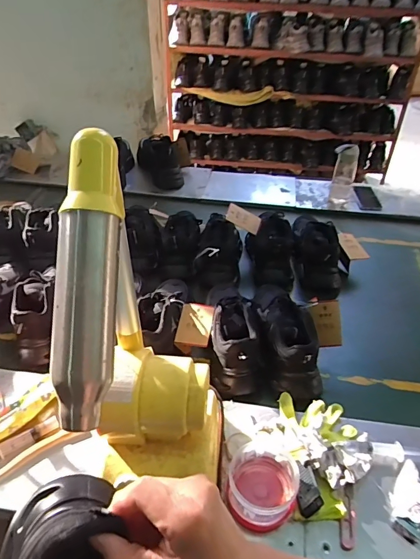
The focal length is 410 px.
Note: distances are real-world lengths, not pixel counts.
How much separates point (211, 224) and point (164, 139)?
1.775 feet

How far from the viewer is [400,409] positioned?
2.574 ft

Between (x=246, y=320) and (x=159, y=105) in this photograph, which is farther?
(x=159, y=105)

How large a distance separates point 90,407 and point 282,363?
0.469 meters

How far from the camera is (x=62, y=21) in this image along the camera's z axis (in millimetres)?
1638

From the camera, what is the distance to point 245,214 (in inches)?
43.55

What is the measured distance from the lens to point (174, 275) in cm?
102.9

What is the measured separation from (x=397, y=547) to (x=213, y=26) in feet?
9.054

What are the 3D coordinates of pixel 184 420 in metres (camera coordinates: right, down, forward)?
(-0.033, 0.189, 0.537)

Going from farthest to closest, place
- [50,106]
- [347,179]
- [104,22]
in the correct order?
[50,106] > [104,22] > [347,179]

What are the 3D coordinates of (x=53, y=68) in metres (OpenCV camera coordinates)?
(-0.652, -0.877, 1.721)

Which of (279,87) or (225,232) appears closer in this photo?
(225,232)

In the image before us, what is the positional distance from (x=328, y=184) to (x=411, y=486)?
3.621 feet

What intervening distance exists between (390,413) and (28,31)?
6.205 ft

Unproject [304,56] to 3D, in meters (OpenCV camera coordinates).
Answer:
(0.595, -1.403, 2.564)

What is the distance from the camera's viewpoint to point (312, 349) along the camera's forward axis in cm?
71.5

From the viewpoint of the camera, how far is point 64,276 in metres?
0.376

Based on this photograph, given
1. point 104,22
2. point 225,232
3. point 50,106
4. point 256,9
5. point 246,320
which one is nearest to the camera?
point 246,320

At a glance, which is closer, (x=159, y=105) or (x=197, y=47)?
(x=159, y=105)

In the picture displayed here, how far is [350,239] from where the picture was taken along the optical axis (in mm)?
1096

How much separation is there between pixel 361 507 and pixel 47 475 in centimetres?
48.9

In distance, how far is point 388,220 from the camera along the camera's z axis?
4.204 ft

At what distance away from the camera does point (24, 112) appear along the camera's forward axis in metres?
1.821
